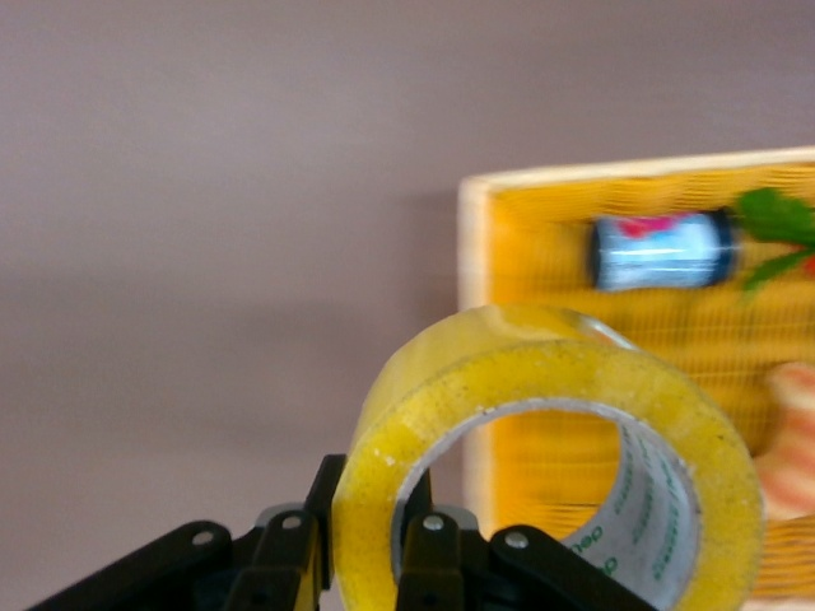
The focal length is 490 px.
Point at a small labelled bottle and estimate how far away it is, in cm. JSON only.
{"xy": [678, 251], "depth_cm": 29.2}
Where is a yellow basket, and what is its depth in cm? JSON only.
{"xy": [525, 222], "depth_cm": 33.2}
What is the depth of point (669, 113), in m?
0.33
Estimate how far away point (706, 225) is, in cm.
29.2
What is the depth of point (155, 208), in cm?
36.2
